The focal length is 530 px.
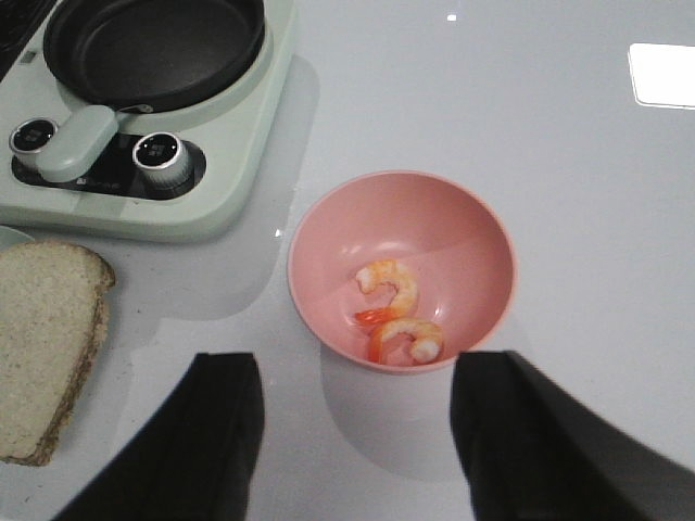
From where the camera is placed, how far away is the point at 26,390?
32.2 centimetres

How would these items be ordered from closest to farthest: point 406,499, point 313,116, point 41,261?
point 406,499
point 41,261
point 313,116

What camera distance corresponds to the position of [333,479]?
1.025 feet

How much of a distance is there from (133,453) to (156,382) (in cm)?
29.0

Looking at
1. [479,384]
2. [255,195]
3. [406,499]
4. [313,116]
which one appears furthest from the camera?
[313,116]

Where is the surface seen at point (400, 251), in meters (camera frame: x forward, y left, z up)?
(0.370, -0.034, -0.001)

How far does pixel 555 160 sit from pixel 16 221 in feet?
1.323

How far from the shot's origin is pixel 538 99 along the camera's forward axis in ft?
1.492

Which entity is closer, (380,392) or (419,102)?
(380,392)

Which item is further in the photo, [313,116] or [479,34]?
[479,34]

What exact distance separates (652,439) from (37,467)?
370 mm

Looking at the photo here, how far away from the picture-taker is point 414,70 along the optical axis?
480mm

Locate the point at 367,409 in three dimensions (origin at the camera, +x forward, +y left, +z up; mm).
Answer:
(332, -10, -100)

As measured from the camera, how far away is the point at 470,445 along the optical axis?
0.097 metres

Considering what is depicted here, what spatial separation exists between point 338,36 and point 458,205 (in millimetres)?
253

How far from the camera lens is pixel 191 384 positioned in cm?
9.7

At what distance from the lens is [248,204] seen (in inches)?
16.29

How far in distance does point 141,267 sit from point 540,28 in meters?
0.410

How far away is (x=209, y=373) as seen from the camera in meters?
0.100

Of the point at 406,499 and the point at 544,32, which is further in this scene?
the point at 544,32

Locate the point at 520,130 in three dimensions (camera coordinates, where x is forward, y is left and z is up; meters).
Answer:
(0.438, -0.138, 0.097)

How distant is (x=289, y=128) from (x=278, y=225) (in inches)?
3.81

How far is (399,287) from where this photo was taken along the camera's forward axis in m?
0.355
